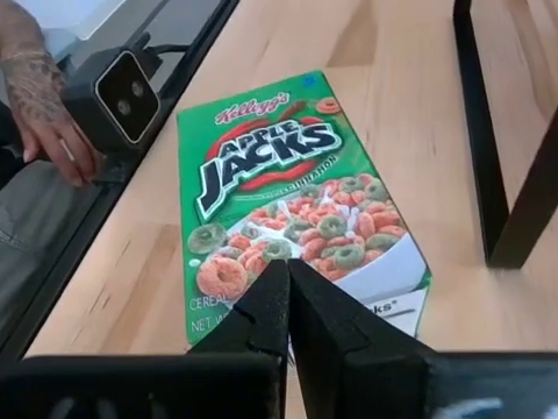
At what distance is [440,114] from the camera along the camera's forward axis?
0.21 meters

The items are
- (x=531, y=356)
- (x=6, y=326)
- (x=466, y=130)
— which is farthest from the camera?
(x=466, y=130)

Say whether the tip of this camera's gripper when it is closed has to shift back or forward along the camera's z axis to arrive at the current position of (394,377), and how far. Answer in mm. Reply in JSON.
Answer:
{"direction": "back", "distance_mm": 66}

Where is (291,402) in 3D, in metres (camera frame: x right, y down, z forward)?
(0.004, 0.065, 0.127)

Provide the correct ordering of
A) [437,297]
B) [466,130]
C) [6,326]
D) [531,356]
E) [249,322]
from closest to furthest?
[531,356] < [249,322] < [437,297] < [6,326] < [466,130]

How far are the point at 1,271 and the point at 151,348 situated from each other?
0.40 metres

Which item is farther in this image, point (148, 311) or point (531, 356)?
point (148, 311)

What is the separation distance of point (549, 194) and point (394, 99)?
118 millimetres

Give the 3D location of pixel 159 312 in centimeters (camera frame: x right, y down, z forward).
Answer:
(-5.2, 4.4, 15.9)

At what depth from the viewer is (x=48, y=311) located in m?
0.17

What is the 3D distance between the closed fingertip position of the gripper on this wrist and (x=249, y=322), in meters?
0.04

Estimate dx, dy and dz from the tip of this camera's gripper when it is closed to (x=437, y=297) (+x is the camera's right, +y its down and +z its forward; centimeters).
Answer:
(5.5, 1.4, 3.3)

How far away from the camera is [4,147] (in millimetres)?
552

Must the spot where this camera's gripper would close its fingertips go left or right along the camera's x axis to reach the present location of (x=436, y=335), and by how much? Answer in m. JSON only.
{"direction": "right", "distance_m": 0.051}

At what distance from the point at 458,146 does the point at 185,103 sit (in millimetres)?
175

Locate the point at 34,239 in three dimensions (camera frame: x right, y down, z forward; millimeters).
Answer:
(-311, 38, 454)

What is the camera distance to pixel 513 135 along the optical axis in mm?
187

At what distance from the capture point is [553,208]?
0.12 metres

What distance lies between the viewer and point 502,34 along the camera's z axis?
0.800 ft

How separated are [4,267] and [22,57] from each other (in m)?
0.27

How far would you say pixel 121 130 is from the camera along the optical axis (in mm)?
214

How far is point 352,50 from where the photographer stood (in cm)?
26.5

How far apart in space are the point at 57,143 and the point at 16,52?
0.16m

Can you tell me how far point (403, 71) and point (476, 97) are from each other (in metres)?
0.05

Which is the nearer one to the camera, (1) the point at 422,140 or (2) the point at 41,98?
(1) the point at 422,140

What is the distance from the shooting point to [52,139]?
0.44 meters

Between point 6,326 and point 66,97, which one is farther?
point 66,97
